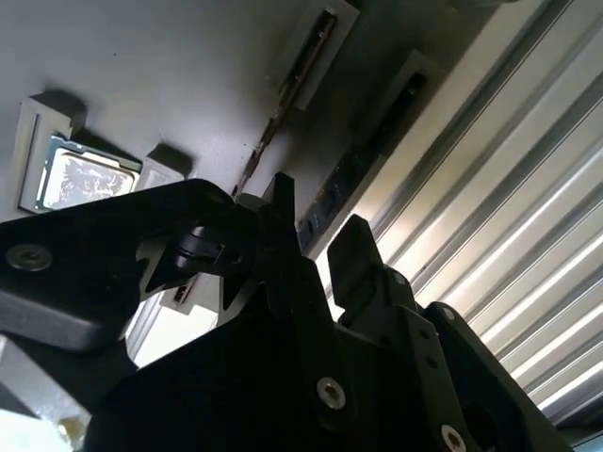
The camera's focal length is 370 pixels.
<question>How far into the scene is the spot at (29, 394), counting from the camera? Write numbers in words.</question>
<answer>Six centimetres</answer>
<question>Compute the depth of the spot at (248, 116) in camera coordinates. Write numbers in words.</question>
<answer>Fifteen centimetres</answer>
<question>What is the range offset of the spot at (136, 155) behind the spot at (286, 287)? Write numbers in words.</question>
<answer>Eight centimetres</answer>
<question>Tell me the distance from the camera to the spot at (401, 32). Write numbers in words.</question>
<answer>Fourteen centimetres</answer>
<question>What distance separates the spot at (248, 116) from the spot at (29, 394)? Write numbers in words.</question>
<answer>Twelve centimetres</answer>
